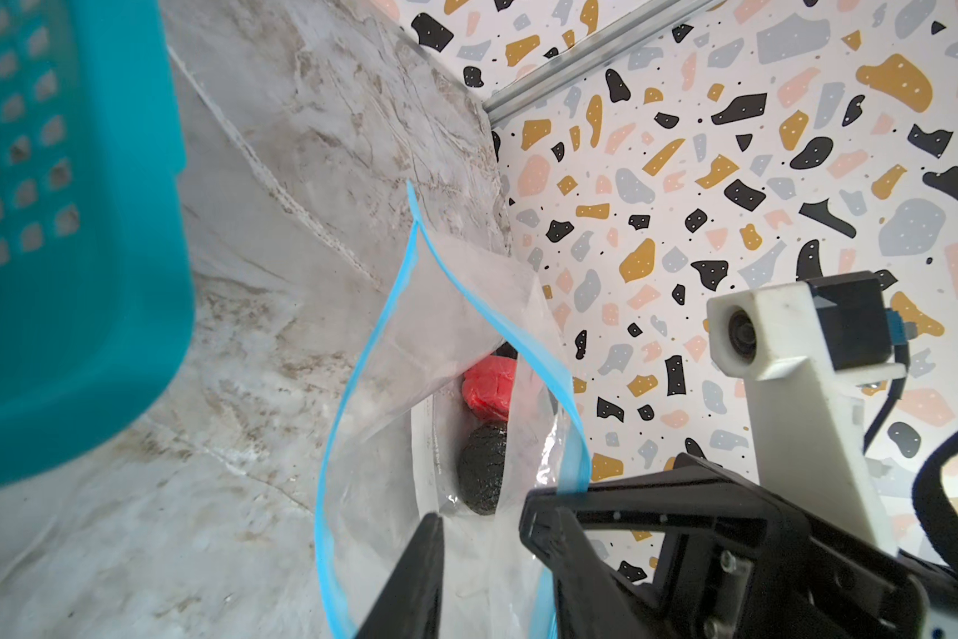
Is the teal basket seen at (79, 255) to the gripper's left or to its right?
Should be left.
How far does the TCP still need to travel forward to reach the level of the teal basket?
Approx. 1.1 inches.
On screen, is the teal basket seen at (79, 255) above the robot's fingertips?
Yes.
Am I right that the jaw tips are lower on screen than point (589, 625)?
No.
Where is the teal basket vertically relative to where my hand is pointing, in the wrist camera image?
Should be 2.4 inches up.
